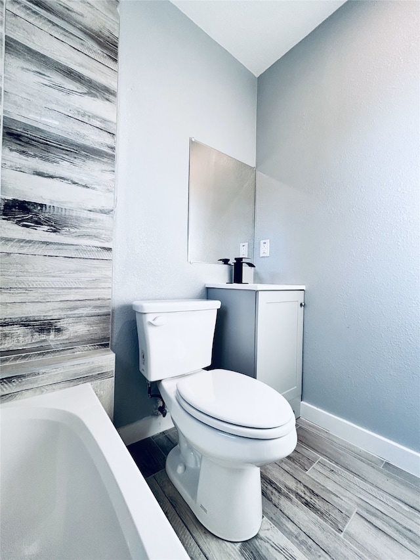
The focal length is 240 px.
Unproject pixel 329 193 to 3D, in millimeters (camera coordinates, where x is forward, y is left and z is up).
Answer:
(1443, -711, 514)

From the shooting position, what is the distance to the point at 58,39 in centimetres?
104

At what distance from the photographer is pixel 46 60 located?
102 centimetres

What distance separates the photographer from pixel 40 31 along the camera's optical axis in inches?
39.6

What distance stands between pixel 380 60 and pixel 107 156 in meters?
1.48

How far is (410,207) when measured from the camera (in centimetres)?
116

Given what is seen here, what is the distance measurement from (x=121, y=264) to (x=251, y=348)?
2.66ft

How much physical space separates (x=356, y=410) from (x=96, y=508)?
130cm

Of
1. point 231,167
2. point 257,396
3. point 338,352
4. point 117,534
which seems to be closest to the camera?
point 117,534

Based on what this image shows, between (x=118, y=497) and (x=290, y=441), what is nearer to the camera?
(x=118, y=497)

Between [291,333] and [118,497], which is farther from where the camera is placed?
[291,333]

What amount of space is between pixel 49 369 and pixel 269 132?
6.47 feet

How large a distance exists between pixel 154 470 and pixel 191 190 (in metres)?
1.48

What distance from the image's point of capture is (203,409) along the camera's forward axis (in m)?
0.82

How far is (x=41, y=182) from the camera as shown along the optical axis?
3.31ft

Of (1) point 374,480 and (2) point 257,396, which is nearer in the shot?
(2) point 257,396

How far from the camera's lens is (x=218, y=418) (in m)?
0.79

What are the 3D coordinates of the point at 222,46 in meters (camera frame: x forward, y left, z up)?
(1.65, -0.08, 1.58)

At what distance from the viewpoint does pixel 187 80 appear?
1484 millimetres

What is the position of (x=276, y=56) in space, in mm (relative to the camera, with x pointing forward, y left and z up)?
(1723, -472, 1585)

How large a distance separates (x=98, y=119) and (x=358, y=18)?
1518 millimetres

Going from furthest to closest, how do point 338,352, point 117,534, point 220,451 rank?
1. point 338,352
2. point 220,451
3. point 117,534

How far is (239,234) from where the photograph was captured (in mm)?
1781
